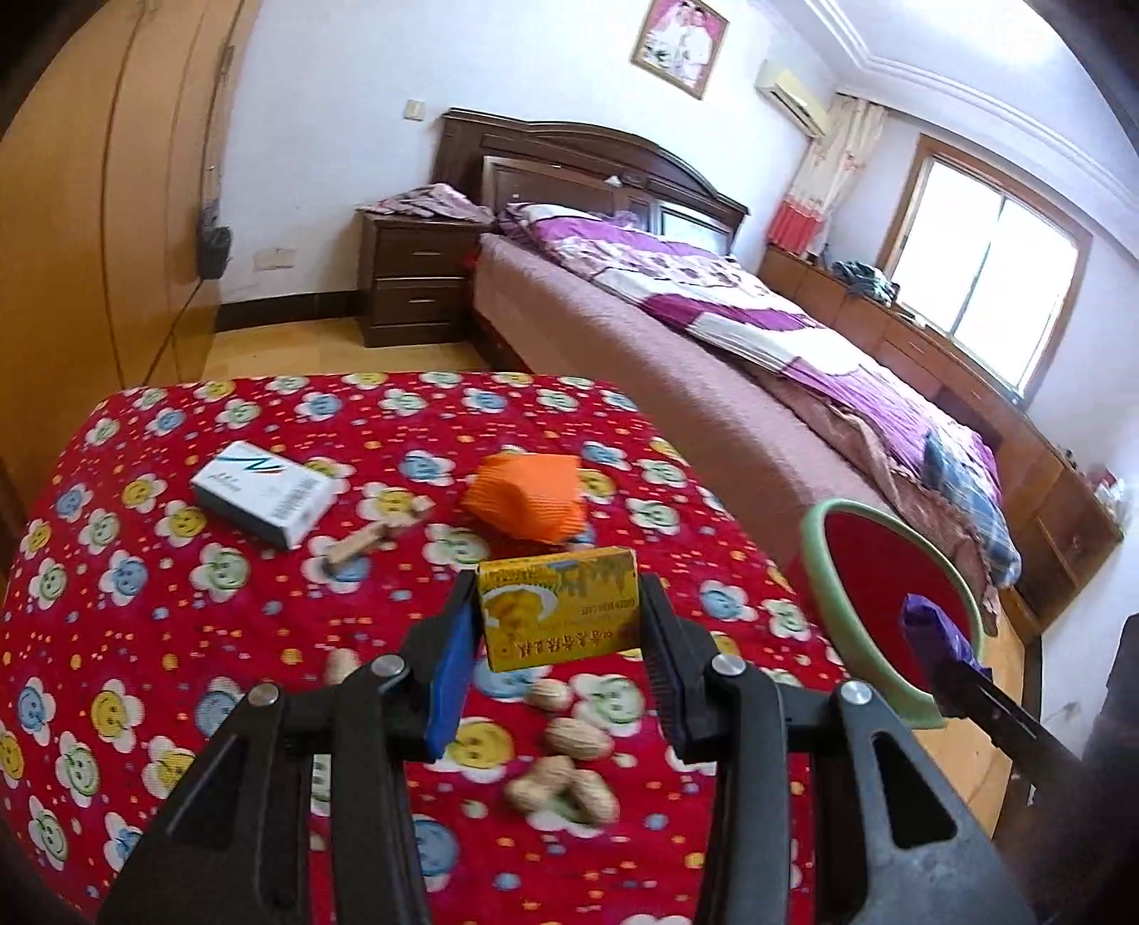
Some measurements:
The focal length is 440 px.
Q: Which would hide a larger part of the camera image when carried close to the lens, the orange bag seen at (x=527, y=496) or the yellow packet seen at (x=555, y=608)?
A) the yellow packet
B) the orange bag
A: B
Q: Would making a life-size cutout of the yellow packet seen at (x=555, y=608) as large as the orange bag seen at (x=527, y=496) really is require scaling it up?
A) yes
B) no
A: A
